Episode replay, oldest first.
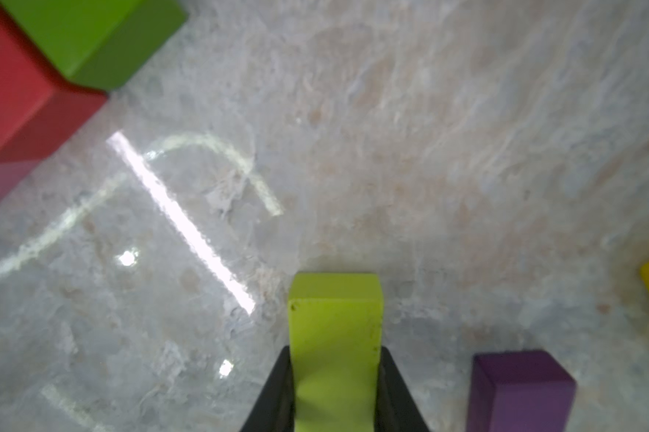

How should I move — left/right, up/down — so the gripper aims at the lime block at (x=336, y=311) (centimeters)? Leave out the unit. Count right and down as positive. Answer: (-0.1, -3.0)
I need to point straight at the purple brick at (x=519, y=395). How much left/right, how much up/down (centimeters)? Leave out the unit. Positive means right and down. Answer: (6.6, 0.6)
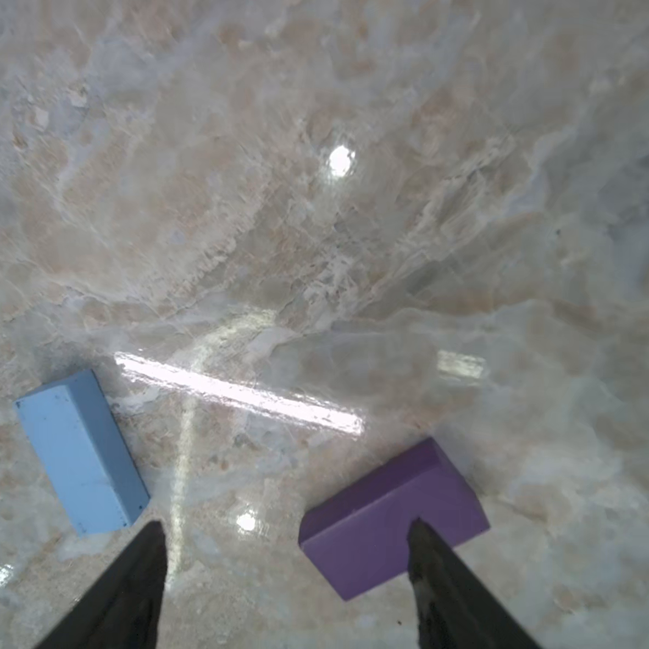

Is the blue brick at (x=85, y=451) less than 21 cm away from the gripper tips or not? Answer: Yes.
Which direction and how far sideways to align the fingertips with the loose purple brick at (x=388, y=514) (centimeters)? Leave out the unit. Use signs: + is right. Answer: 3.3
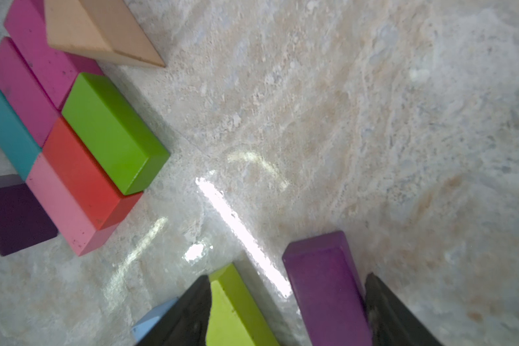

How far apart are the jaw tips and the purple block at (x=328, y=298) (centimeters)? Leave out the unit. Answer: 1.6
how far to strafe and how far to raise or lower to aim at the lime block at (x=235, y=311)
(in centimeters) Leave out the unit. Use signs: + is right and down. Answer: (-2.9, 2.6)
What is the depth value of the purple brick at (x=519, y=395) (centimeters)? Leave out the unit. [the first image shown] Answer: 8.9
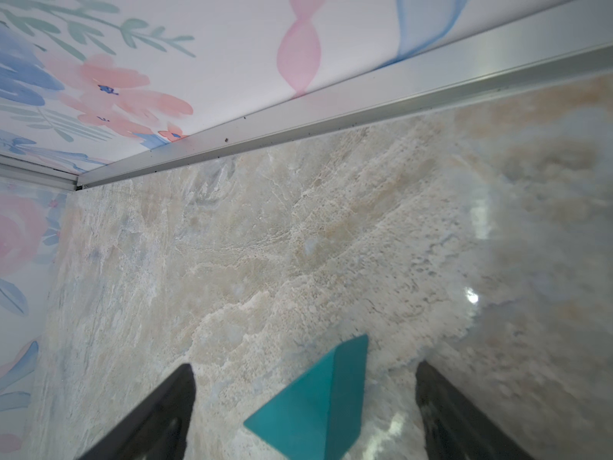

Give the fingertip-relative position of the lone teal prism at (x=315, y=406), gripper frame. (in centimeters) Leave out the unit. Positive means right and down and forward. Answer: (0.2, 0.5, -0.7)
